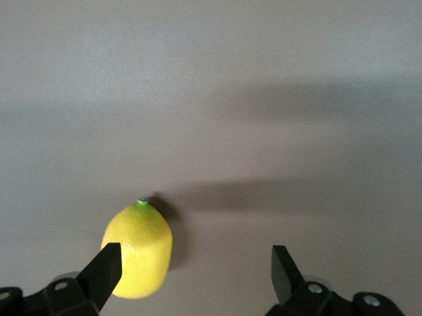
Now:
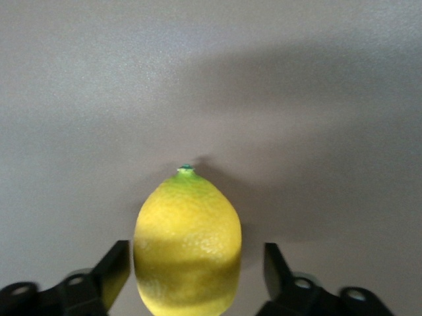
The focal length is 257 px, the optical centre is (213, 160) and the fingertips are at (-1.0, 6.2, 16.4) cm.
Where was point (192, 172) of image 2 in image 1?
[146, 204]
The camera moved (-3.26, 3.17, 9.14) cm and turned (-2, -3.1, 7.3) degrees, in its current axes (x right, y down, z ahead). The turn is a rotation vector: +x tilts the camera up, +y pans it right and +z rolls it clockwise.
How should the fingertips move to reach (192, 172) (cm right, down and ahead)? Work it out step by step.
Match in image 1: (146, 204)
Lens distortion: small
Without the rotation = (146, 204) rotated by (2, 3.1, -7.3) degrees = (166, 201)
Disparity in y = 201 - 172 = 29 px
Pixels from centre = 201 - 160 = 41 px
Depth = (focal length · move down - pixels from centre · move ahead) / disparity = (257 · 3.17 - 41 · 9.14) / 29 = (814.69 - 374.74) / 29 = 439.95 / 29 = 15.2 cm
Right of the camera = (x - centre x) · depth / focal length = (192 - 213) · 15.2 / 257 = -1.2 cm
Down from the camera = (y - centre y) · depth / focal length = (172 - 160) · 15.2 / 257 = 0.7 cm
From the fingertips = (right, down, depth) - fingertips = (-1.2, 0.7, 15.2) - (-1.0, 6.2, 16.4) = (-0.2, -5.5, -1.2) cm
Is that point where the fingertips would close? no
